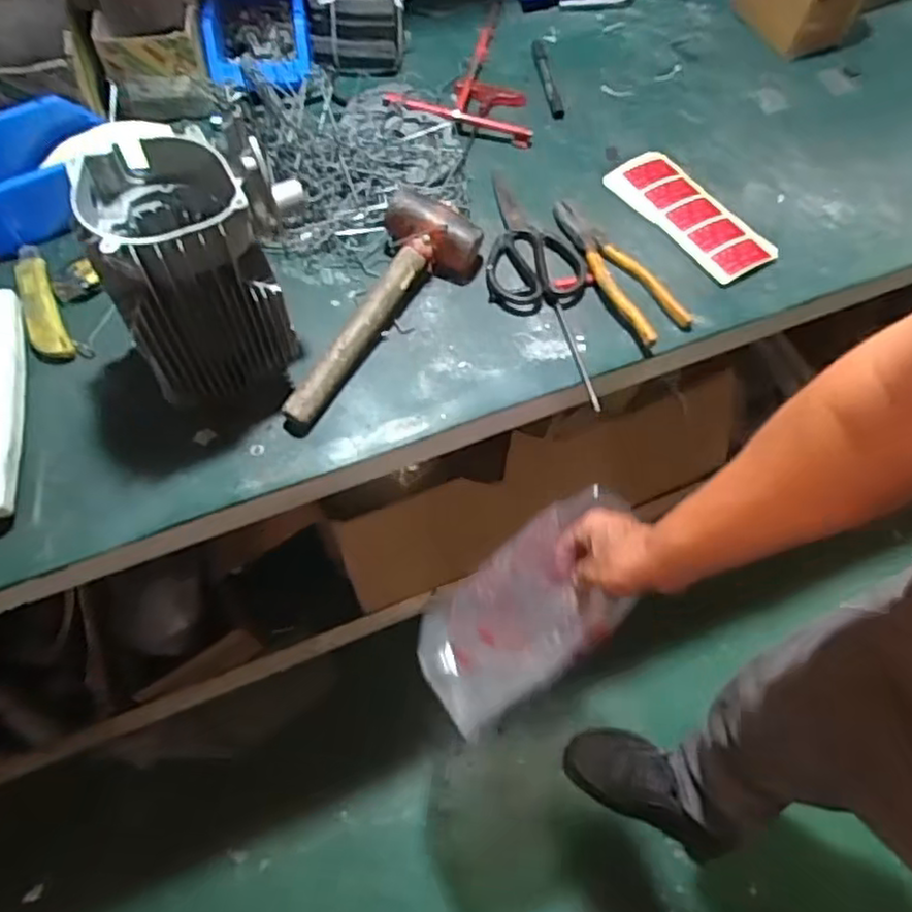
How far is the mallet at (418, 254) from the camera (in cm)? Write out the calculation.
Edge pixels: (423, 194), (298, 437)
Physical size across the line of sight ≈ 26.4 cm
Size in pixels = √((423 − 298)² + (437 − 194)²) = 273 px
Focal length ≈ 710 px
Distance from the camera = focal length × physical size ÷ size in pixels = 710 × 26.4 ÷ 273 = 68.7 cm
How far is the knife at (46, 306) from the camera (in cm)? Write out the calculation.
Edge pixels: (23, 247), (64, 362)
Physical size across the line of sight ≈ 12.0 cm
Size in pixels = √((64 − 23)² + (362 − 247)²) = 122 px
Distance from the camera = focal length × physical size ÷ size in pixels = 710 × 12.0 ÷ 122 = 69.8 cm
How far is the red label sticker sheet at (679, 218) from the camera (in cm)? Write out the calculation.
Edge pixels: (625, 162), (755, 270)
Physical size across the line of sight ≈ 18.7 cm
Size in pixels = √((755 − 625)² + (270 − 162)²) = 169 px
Distance from the camera = focal length × physical size ÷ size in pixels = 710 × 18.7 ÷ 169 = 78.6 cm
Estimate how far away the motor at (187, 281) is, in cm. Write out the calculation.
Edge pixels: (105, 122), (237, 400)
Physical size across the line of sight ≈ 25.0 cm
Size in pixels = √((237 − 105)² + (400 − 122)²) = 308 px
Distance from the camera = focal length × physical size ÷ size in pixels = 710 × 25.0 ÷ 308 = 57.6 cm
